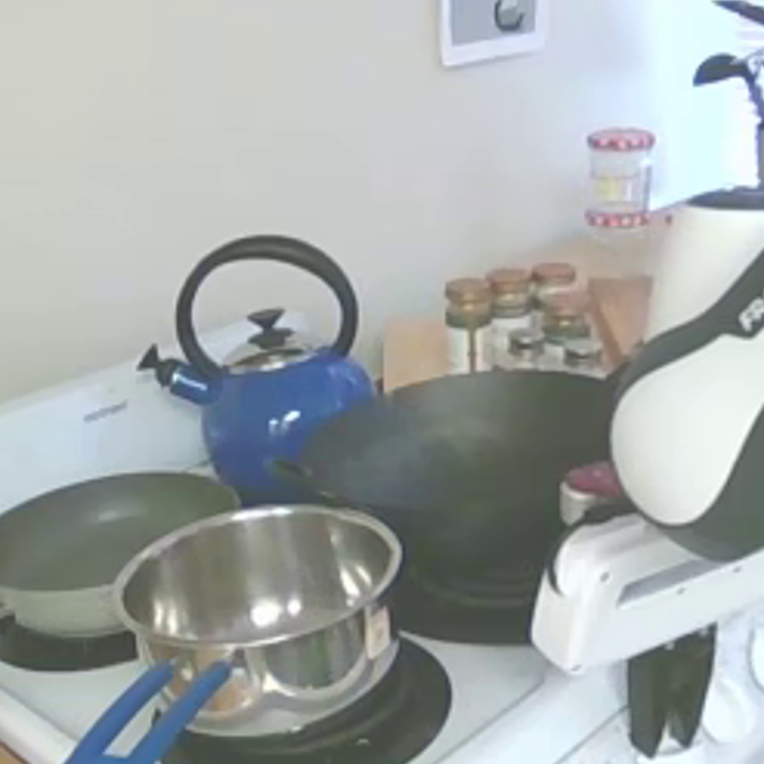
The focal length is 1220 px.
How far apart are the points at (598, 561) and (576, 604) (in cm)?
2.6
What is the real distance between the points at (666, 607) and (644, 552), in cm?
4.9
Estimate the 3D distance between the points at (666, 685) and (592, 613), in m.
0.109
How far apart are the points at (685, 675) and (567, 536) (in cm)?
15.7
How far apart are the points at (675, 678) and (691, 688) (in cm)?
2.0
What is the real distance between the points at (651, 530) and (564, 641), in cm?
7.5
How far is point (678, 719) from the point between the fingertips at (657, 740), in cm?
2.6
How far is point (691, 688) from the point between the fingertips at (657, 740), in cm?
4.7
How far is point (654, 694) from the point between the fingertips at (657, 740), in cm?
5.2
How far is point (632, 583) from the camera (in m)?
0.650
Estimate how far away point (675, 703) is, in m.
0.734
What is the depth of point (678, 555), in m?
0.659
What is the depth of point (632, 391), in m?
0.524
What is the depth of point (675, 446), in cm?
49.8
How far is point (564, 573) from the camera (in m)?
0.636
